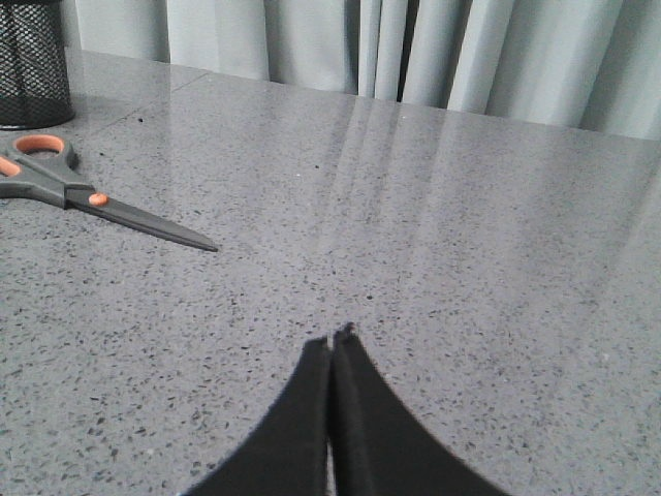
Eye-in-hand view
Of the point at column 416, row 299 and the point at column 158, row 143, the one in front from the camera's view is the point at column 416, row 299.
The scissors at column 88, row 192 appears at a camera distance of 30.9cm.
In the comparison between the point at column 466, row 404 and the point at column 387, row 468, the closer to the camera is the point at column 387, row 468.
